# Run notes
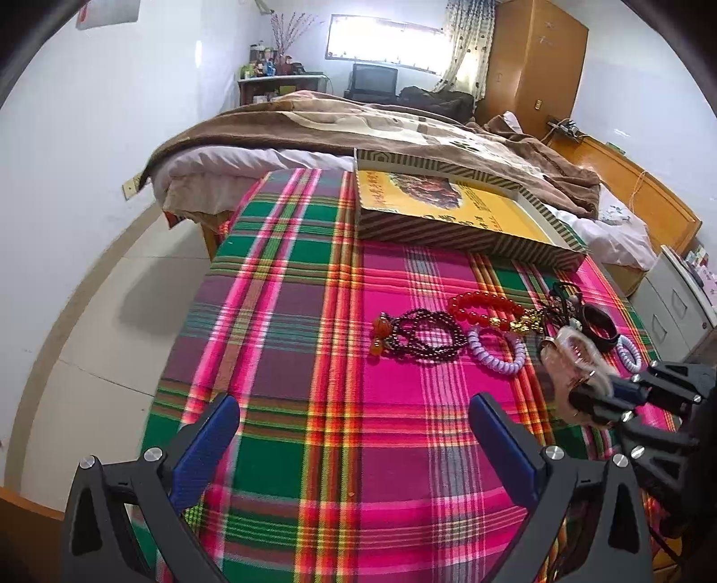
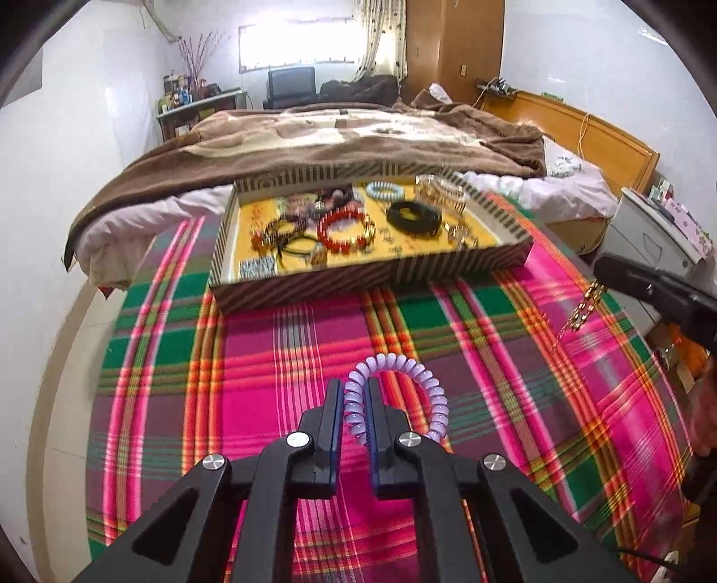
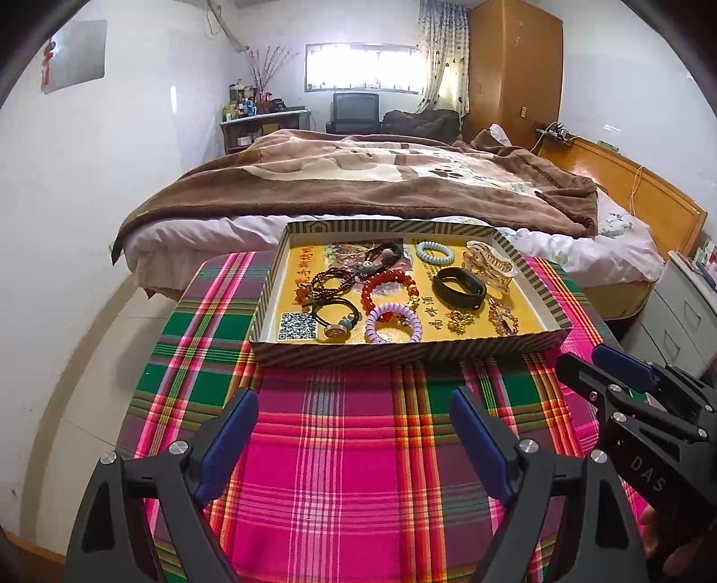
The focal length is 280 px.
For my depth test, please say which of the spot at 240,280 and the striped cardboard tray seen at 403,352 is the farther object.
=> the spot at 240,280
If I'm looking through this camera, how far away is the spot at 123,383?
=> 0.743 m
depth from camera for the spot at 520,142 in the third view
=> 1.476 m
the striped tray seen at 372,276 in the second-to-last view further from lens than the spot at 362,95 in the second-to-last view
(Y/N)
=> N
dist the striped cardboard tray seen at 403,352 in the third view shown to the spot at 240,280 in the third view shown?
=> 0.228 m
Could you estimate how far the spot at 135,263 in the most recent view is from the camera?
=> 0.552 m
